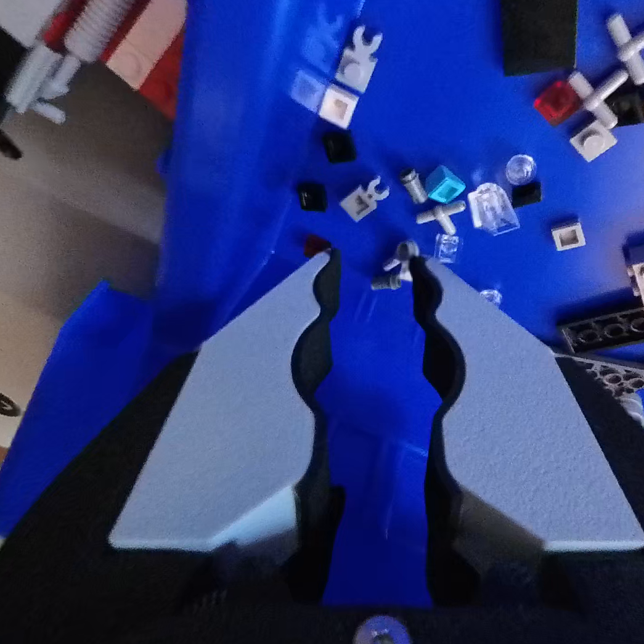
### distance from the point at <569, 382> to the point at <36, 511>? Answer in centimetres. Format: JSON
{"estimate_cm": 8.5}

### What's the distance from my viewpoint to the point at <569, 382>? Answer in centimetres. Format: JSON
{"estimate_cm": 8.6}

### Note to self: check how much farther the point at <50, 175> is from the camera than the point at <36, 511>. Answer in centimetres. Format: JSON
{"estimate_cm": 11.4}

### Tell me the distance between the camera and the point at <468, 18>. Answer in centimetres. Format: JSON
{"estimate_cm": 10.5}

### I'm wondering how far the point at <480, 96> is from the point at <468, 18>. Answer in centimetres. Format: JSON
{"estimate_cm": 1.7}

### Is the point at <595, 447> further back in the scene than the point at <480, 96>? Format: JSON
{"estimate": false}

